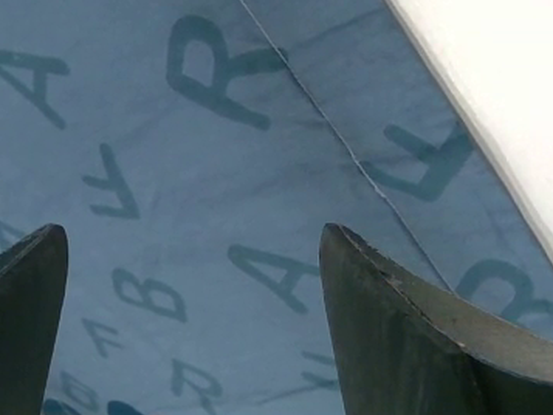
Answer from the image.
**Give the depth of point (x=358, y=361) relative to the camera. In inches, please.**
4.8 in

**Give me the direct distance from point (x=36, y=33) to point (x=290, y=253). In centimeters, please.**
17.8 cm

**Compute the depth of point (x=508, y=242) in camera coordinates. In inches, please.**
10.9 in

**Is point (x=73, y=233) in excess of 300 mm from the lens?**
yes

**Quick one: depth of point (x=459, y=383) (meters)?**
0.076 m

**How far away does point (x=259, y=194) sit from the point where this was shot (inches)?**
12.3 in

